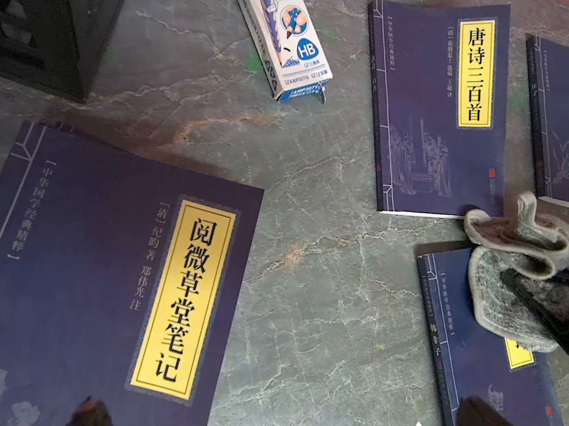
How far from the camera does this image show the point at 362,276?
0.28 m

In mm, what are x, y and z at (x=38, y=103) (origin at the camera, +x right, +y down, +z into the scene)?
(-147, -61, 210)

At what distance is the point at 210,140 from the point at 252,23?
0.301ft

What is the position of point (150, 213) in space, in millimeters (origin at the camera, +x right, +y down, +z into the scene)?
(-71, 0, 186)

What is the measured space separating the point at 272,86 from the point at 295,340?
0.588ft

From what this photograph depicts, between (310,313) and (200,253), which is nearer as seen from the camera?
(200,253)

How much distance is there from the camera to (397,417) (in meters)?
0.28

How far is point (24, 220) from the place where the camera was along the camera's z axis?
6.76 inches

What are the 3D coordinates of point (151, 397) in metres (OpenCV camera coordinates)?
(-0.067, 0.087, 0.175)

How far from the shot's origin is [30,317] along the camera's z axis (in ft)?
0.55

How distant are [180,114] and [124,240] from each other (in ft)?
0.33

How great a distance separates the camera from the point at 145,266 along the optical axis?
0.597 ft

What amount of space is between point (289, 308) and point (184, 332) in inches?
3.63

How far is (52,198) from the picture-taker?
177 mm

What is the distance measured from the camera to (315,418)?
24.9 centimetres

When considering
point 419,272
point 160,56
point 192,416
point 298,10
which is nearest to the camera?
point 192,416

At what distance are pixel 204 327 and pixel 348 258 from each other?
5.46 inches

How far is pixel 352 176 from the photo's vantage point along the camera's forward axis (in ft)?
0.96

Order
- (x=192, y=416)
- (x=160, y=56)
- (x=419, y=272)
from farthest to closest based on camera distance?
1. (x=419, y=272)
2. (x=160, y=56)
3. (x=192, y=416)

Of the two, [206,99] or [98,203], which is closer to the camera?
[98,203]

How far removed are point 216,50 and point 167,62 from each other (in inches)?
1.49

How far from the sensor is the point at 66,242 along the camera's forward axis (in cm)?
17.6

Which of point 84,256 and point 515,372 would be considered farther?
point 515,372
